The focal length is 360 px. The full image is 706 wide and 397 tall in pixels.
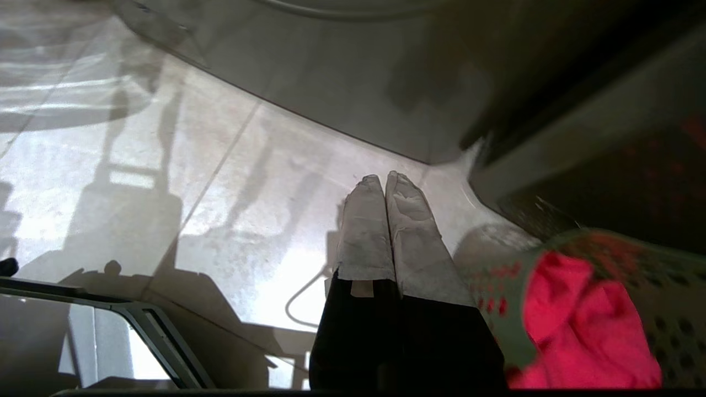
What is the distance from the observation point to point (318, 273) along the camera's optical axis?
61.6 cm

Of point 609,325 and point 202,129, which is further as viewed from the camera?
point 202,129

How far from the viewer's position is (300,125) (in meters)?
0.668

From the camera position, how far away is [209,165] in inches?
25.11

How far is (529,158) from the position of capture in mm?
472

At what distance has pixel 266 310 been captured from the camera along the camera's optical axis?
596 mm

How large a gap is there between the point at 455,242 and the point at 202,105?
53.3cm

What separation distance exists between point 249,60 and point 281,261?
32.9 cm

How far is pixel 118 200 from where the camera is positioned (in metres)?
0.610

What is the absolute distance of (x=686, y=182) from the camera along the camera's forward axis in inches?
14.30

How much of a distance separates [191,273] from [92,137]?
0.306 m

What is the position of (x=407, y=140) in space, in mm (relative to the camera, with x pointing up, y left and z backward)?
(95, -84, -588)

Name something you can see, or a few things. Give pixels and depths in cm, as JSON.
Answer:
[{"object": "basket", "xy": [508, 298], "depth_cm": 34.3}]

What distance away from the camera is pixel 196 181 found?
0.630 m

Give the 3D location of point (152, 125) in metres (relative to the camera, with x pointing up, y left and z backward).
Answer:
(0.131, 0.374, -0.643)

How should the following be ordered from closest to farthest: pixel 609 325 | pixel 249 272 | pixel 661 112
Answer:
pixel 661 112 → pixel 609 325 → pixel 249 272

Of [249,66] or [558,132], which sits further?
[249,66]

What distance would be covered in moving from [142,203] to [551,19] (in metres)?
0.642
